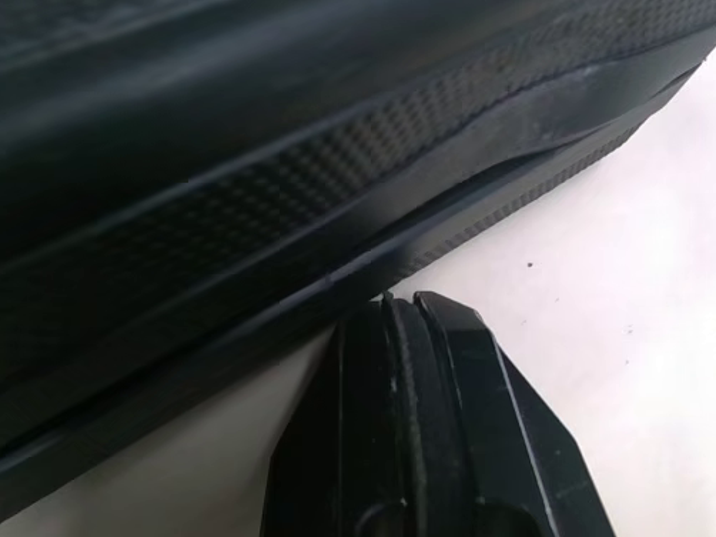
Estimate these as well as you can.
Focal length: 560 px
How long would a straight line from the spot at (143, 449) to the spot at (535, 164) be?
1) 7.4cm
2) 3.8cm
1
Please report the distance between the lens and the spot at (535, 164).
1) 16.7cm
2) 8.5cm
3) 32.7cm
2
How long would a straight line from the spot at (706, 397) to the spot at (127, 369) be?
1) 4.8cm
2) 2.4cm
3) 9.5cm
3
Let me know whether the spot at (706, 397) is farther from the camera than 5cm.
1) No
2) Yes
2
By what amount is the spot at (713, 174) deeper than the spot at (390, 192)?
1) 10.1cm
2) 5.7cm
2
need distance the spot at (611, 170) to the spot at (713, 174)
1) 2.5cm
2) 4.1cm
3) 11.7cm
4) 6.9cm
1
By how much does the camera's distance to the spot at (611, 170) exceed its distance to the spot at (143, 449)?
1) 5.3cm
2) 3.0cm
2
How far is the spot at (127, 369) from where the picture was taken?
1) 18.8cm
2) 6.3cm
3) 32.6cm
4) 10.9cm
2
